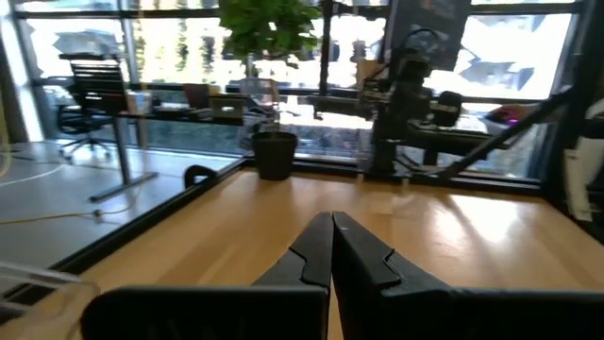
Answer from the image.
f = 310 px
Along the camera's viewing axis, the spot at column 444, row 313 is 3.7 centimeters out.
Between the spot at column 488, row 44 and the spot at column 74, row 81, the distance is 270.6 centimeters.
The distance from the camera to the spot at column 508, row 233 comes out to 49.8 centimeters.
